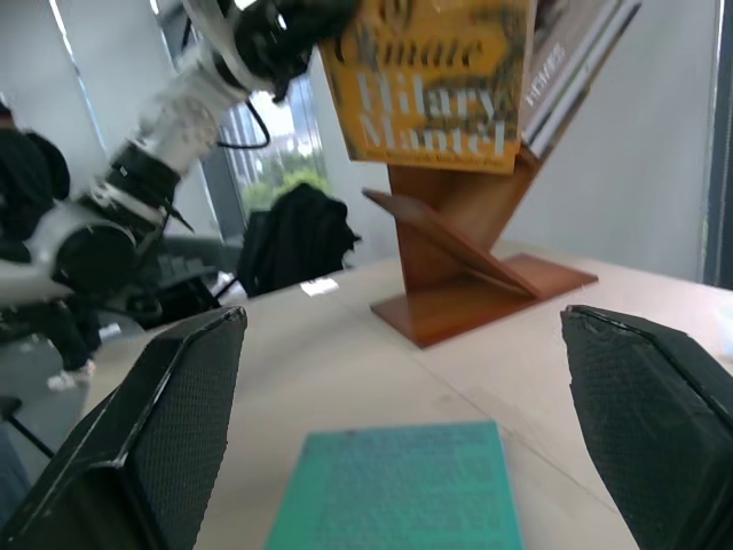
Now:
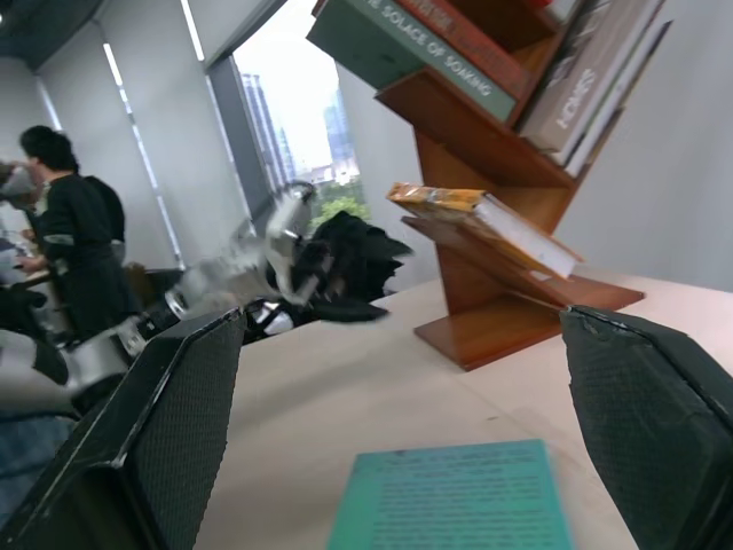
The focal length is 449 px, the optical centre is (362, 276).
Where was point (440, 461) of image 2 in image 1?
[392, 441]
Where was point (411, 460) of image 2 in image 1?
[363, 440]
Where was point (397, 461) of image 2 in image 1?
[349, 441]
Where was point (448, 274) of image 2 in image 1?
[407, 250]
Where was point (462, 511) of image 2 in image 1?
[412, 493]
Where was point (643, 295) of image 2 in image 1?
[596, 277]
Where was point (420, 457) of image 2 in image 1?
[372, 438]
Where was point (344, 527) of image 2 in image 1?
[291, 510]
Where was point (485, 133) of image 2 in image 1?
hidden
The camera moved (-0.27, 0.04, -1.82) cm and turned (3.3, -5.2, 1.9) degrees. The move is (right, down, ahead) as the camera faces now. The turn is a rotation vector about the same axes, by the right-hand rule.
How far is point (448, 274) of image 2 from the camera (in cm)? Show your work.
Match in image 1: (407, 250)
Lens distortion: small
Without the rotation = (407, 250) rotated by (-3.3, 5.2, -1.9) degrees = (448, 274)
Shift in x = 448 - 448 = 0 px, too small to triangulate
Depth by eye ≈ 66.5 cm
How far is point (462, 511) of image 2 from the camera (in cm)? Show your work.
Match in image 1: (412, 493)
Lens distortion: small
Without the rotation = (412, 493) rotated by (-3.3, 5.2, -1.9) degrees = (464, 527)
Shift in y = 527 - 511 = 16 px
Pixels from centre = 527 - 276 = 251 px
Depth = (focal length * move down - pixels from centre * move ahead) / shift = (449 * 0.04 - 251 * (-1.82)) / 16 = (17.96 - (-456.82)) / 16 = 474.78 / 16 = 29.7 cm
